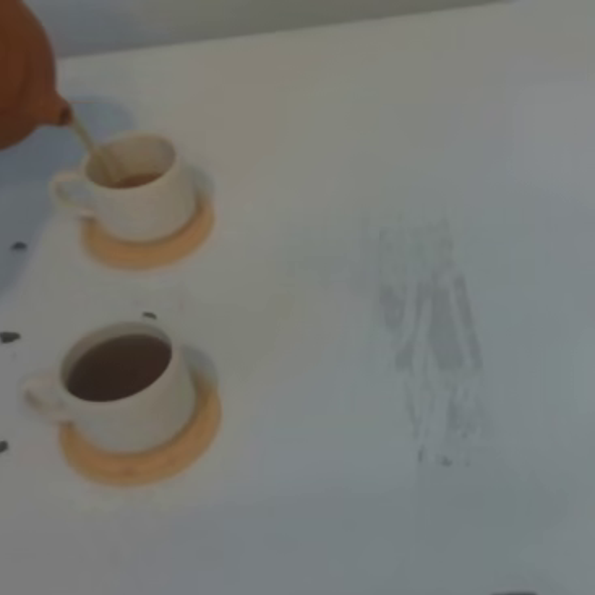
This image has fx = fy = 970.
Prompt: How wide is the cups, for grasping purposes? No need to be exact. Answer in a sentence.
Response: To grasp the cups, the gripper must open about 5 centimetres.

